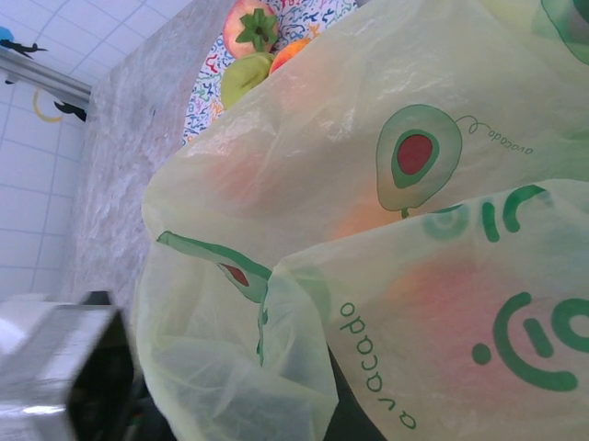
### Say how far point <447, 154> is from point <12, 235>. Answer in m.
The distance is about 0.803 m.

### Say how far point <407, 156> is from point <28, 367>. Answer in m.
The distance is about 0.193 m.

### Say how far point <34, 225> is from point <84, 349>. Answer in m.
The distance is about 0.764 m.

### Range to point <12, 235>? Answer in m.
It's roughly 0.688 m from the lens.

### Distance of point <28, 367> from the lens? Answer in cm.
10.3 cm from the camera.

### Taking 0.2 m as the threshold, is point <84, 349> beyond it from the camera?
no

